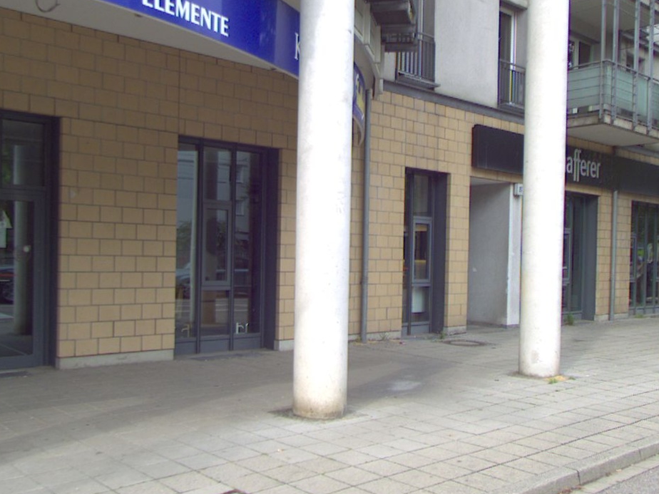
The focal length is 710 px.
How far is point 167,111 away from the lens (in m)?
9.38

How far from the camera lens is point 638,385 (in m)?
8.39

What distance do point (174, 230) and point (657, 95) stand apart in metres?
11.5

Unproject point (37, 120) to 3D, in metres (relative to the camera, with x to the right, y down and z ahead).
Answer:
(-3.59, -1.49, 8.55)

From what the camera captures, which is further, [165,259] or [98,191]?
[165,259]

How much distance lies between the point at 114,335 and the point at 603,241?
13318mm

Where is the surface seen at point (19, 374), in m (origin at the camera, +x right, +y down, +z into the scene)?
(-3.57, 1.41, 7.96)

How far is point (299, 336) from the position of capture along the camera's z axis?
6365 mm

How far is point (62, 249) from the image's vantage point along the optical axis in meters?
8.42

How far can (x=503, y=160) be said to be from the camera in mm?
14218

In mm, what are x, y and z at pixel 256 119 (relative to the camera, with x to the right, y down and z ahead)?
(-1090, -1796, 10371)

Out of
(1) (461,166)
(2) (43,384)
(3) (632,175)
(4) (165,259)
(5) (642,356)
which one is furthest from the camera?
(3) (632,175)

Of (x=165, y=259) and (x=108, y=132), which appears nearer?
(x=108, y=132)

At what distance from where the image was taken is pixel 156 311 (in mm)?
9298

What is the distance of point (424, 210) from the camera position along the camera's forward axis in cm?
1420

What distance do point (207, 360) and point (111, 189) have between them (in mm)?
2483

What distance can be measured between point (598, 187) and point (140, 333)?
12.3 meters

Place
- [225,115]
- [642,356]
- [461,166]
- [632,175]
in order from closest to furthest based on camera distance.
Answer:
[225,115]
[642,356]
[461,166]
[632,175]

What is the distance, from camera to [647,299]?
866 inches

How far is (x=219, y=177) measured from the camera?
15152mm

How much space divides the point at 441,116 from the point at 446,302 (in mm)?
3357

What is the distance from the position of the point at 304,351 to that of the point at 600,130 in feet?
39.6

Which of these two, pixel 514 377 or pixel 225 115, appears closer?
pixel 514 377
